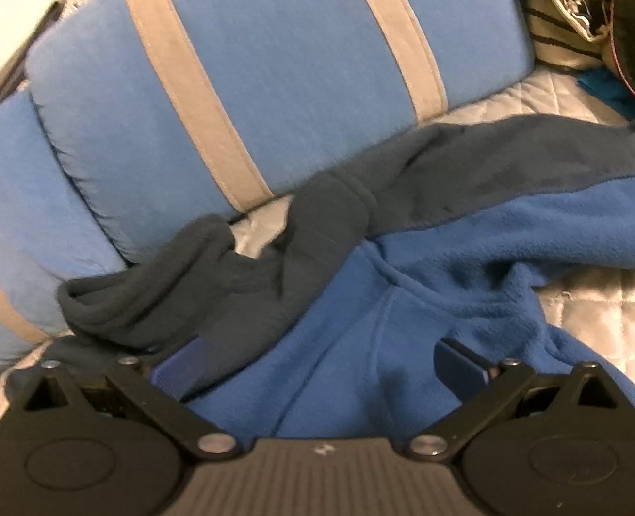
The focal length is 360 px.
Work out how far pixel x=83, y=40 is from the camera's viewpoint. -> Relative to the camera, pixel x=83, y=40 sits at a depth of 28.8 centimetres.
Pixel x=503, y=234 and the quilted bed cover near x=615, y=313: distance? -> The 3D distance between pixel x=503, y=234 and the quilted bed cover near x=615, y=313 comes to 9.6 centimetres.
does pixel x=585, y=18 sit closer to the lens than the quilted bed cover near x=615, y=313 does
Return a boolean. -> false
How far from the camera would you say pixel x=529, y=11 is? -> Pixel x=529, y=11 is at a depth of 32.8 centimetres.
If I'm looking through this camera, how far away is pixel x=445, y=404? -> The distance from the camera to pixel x=445, y=404 is 18.2 centimetres.
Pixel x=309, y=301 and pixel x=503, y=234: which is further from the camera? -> Checking pixel x=309, y=301 against pixel x=503, y=234, the farther from the camera turns out to be pixel x=309, y=301.
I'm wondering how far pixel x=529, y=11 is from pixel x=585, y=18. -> Measured point to point, pixel x=585, y=18 and pixel x=529, y=11 are 8.0 centimetres apart.
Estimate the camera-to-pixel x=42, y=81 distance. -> Pixel x=42, y=81 appears at a camera distance of 29.9 centimetres.
